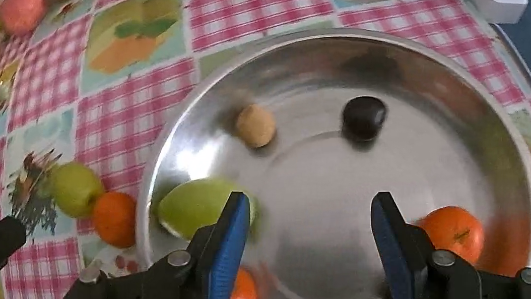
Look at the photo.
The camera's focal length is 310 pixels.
1. Which half of a non-mirrored copy of this photo contains the part of the steel plate @ (411, 76), left or right?
[a] right
[b] left
[a]
2. If the photo were flipped upside down, which of the white power strip or the small brown fruit @ (256, 125) would end up nearer the bottom edge?
[a] the small brown fruit
[b] the white power strip
[b]
3. When shrinking the frame from the right edge only, which survives the crop longest, the white power strip or the dark fruit @ (363, 117)?
[a] the white power strip
[b] the dark fruit
[b]
4. If this photo were rotated 180 degrees, which side of the white power strip would the green fruit @ (196, 211) be on: right or left?
[a] right
[b] left
[a]
5. After img = np.flipud(img), which side of the dark fruit @ (363, 117) is the green fruit @ (196, 211) on, right or left?
[a] right
[b] left
[b]
6. If the picture were flipped upside down, would the white power strip be above the dark fruit @ (363, 117)?
[a] yes
[b] no
[b]
